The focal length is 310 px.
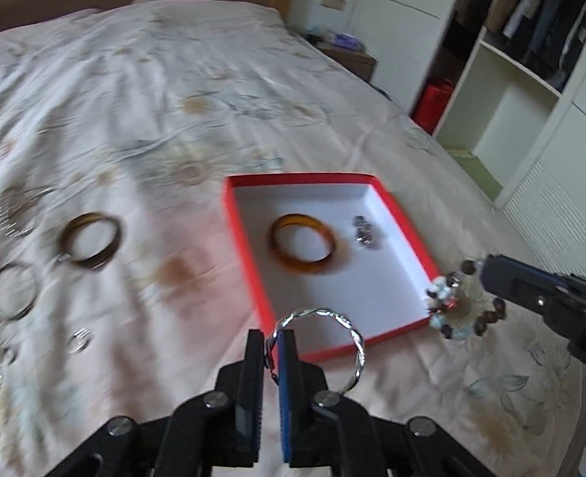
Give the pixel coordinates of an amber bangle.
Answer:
(301, 249)

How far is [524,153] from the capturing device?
1.393m

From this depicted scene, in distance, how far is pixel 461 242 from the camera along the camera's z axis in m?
0.416

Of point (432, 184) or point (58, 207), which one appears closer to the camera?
point (58, 207)

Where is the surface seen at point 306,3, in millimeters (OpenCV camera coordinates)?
(116, -1487, 1553)

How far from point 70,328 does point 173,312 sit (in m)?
0.102

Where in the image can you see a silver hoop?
(13,292)

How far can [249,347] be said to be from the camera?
0.103 metres

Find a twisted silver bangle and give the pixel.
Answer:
[338, 327]

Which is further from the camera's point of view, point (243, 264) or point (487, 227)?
point (487, 227)

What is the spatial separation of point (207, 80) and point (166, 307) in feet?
1.767

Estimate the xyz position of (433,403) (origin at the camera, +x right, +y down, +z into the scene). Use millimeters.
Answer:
(141, 158, 251)

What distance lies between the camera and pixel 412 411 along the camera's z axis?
0.242 meters

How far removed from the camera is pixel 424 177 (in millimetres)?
492

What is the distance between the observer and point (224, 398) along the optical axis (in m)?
0.076

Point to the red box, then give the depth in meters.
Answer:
(243, 240), 0.280 meters

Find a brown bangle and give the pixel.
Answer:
(90,240)

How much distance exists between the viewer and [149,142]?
0.409m

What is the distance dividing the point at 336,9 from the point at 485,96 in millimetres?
1091

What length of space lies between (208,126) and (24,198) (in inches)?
11.76

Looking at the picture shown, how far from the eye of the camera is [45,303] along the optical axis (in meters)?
0.224

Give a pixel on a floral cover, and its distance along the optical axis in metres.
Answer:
(123,93), 0.501 metres

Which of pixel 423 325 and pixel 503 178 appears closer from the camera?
pixel 423 325
